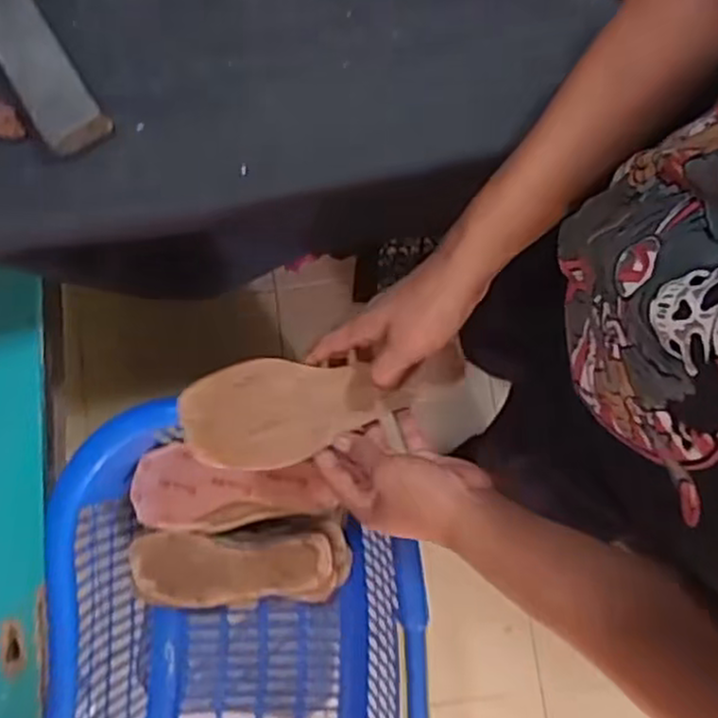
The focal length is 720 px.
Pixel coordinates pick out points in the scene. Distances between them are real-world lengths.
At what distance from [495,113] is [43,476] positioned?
25.94 inches

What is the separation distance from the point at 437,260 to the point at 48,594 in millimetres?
631

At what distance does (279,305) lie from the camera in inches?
58.25

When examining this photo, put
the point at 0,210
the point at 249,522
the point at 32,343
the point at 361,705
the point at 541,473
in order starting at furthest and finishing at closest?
the point at 361,705, the point at 249,522, the point at 32,343, the point at 541,473, the point at 0,210

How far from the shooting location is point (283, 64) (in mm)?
571

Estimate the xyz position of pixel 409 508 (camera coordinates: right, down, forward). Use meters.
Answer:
(0.034, 0.099, 0.525)

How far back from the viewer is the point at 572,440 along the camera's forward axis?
595mm

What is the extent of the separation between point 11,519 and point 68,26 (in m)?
0.56

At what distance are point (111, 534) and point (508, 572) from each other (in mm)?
629

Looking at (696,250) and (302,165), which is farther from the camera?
(302,165)

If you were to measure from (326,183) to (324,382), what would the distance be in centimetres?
16.2

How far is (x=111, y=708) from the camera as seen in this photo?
3.231 ft

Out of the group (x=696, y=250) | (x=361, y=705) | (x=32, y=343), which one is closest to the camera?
(x=696, y=250)

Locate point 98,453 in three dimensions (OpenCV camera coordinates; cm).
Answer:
(-30.0, 10.1, 84.2)

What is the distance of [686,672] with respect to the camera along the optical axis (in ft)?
1.42

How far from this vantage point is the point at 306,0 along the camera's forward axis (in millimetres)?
565

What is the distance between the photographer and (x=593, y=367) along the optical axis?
42.8 centimetres

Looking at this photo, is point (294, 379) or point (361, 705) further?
point (361, 705)

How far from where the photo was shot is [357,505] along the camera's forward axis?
1.863 ft

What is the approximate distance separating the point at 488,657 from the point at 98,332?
98.6 cm

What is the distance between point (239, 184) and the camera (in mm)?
574

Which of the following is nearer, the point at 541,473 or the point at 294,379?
the point at 294,379

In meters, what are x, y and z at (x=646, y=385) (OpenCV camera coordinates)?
(0.142, 0.010, 0.367)
